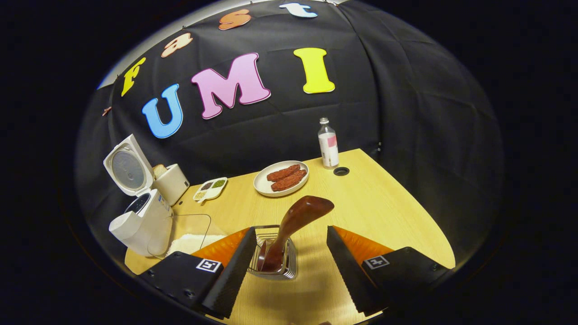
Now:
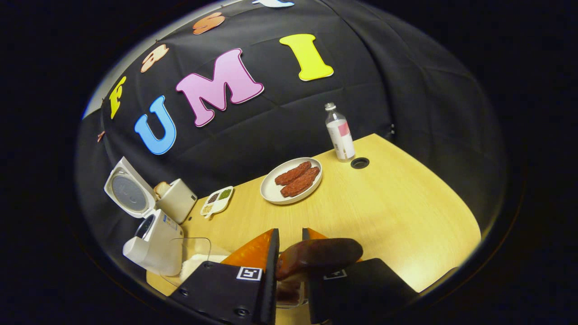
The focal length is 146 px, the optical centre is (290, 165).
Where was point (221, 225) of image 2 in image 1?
[213, 211]
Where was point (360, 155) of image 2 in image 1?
[343, 165]
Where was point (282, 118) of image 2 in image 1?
[281, 124]
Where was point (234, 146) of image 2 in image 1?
[234, 142]
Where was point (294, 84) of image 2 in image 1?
[298, 93]
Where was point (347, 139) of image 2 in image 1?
[334, 150]
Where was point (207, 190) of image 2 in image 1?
[201, 179]
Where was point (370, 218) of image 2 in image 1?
[342, 214]
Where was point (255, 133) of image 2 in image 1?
[255, 133]
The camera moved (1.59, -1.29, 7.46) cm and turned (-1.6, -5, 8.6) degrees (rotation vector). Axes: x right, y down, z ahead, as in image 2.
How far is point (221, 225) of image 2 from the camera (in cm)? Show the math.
Same point in image 1: (213, 211)
Lens distortion: too large to triangulate
Depth ≈ 39.0 cm
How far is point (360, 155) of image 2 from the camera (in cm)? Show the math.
Same point in image 1: (343, 165)
Lens distortion: too large to triangulate
Depth ≈ 40.7 cm
